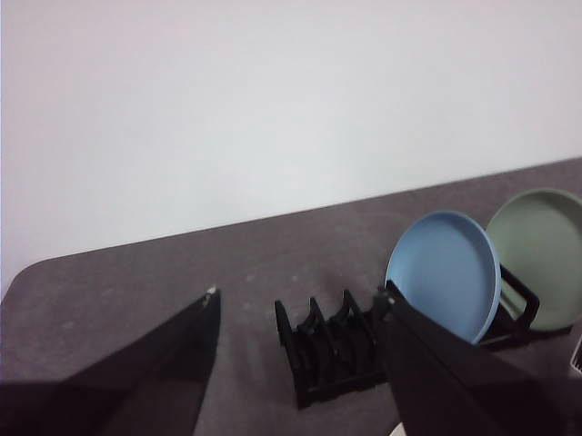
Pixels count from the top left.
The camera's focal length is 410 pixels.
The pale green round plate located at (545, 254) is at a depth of 597 mm.
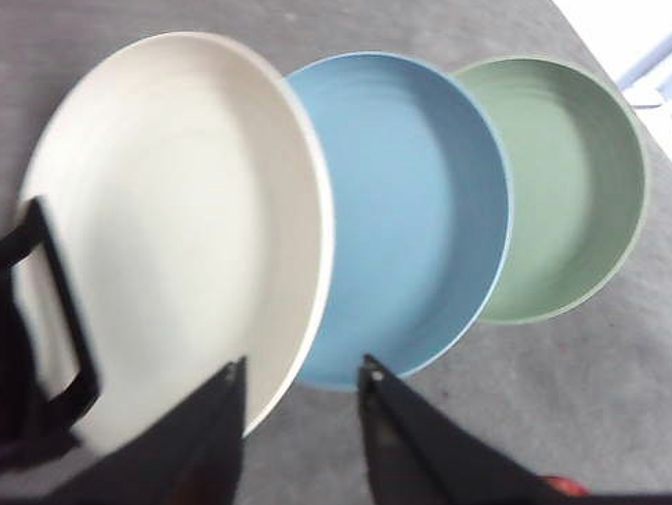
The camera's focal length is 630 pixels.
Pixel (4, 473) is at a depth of 310 mm.
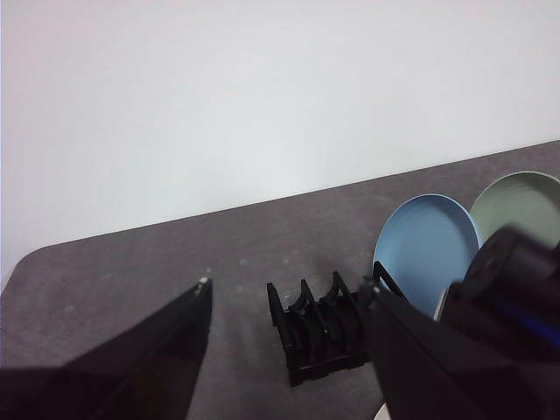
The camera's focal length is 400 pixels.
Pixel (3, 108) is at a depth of 710 mm.
